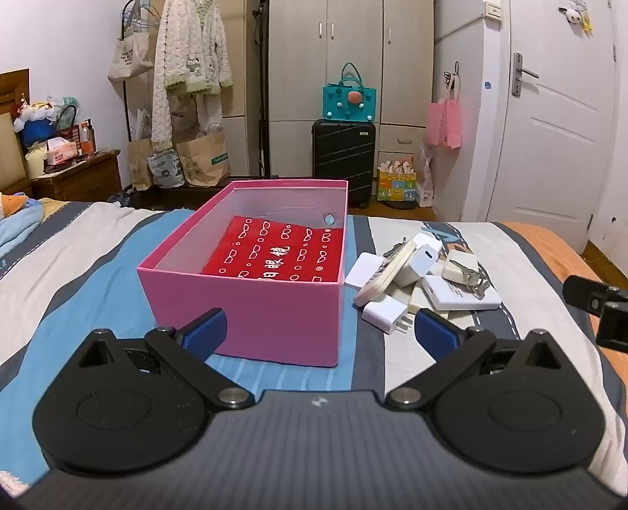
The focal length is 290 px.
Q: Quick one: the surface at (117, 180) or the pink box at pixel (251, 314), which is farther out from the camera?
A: surface at (117, 180)
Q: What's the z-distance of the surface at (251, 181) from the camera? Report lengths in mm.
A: 480
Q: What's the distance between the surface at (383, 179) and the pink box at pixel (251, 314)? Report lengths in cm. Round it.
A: 167
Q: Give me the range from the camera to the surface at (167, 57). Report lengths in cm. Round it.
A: 107
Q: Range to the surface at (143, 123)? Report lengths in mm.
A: 1505
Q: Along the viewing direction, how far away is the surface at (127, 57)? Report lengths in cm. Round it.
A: 120
